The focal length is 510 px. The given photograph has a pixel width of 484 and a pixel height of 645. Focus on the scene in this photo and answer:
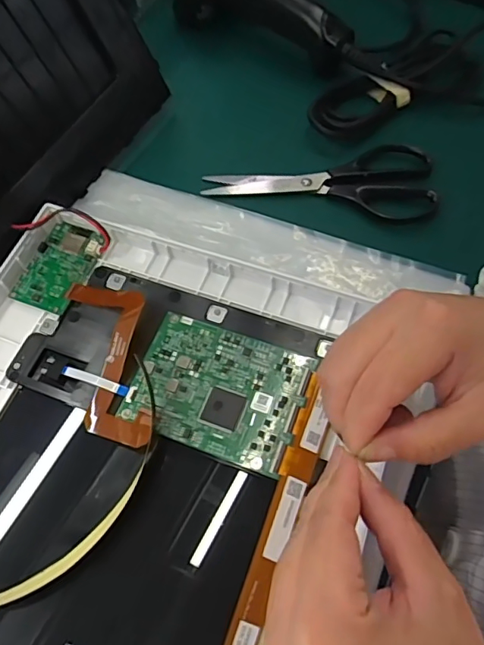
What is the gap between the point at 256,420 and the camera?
0.904ft

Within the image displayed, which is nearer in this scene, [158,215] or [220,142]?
[158,215]

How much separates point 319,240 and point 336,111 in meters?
0.133

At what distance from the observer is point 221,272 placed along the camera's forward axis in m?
0.329

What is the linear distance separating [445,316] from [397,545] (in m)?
0.082

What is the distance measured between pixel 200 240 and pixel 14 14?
0.572ft

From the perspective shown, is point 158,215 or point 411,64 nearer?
point 158,215

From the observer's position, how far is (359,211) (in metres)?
0.363

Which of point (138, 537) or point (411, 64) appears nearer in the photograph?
point (411, 64)

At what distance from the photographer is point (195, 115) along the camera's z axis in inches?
16.87

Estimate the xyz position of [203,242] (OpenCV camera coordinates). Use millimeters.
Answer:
(-26, -54, 348)

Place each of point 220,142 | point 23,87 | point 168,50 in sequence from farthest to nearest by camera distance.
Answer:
point 168,50, point 220,142, point 23,87

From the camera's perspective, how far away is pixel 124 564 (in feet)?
3.522

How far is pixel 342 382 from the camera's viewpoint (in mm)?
198

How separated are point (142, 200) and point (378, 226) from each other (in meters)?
0.168

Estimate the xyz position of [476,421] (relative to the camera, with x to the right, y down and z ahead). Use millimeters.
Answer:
(87, 37, 190)

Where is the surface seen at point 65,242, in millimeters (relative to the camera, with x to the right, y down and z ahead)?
(-118, -54, 342)

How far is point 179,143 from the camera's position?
16.22 inches

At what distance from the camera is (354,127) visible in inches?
15.56

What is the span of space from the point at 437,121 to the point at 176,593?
3.508 feet

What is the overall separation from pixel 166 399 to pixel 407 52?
1.170 feet

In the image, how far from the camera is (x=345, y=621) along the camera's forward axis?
5.84 inches

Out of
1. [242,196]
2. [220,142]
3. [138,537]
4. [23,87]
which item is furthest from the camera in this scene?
[138,537]
